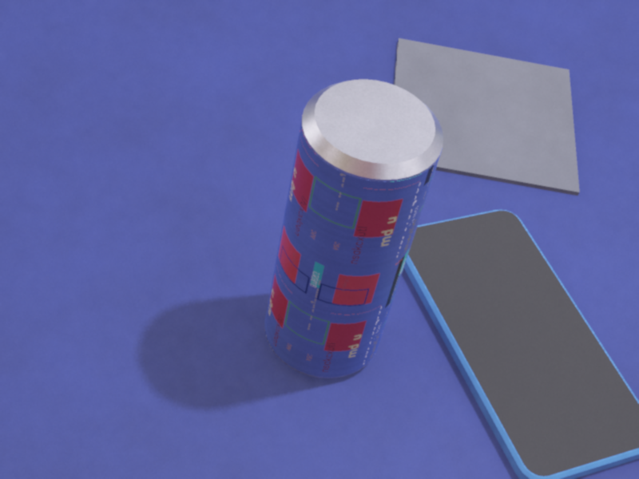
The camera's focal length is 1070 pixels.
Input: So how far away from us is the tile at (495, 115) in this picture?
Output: The depth is 60.7 cm.
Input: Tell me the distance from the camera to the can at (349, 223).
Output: Somewhere near 39.5 cm.
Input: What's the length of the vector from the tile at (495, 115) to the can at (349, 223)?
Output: My estimate is 23.9 cm.
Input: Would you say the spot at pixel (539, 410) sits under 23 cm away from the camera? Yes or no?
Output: No.
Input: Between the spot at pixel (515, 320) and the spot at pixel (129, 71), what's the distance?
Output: Somewhere around 25.2 cm.
